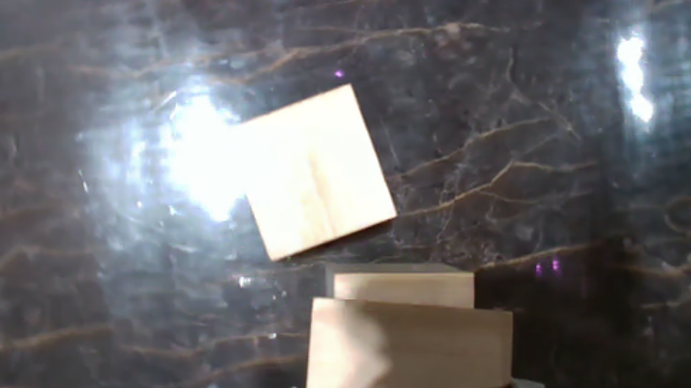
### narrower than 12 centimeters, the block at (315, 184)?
Yes

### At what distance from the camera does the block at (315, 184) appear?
It's about 0.27 meters away.

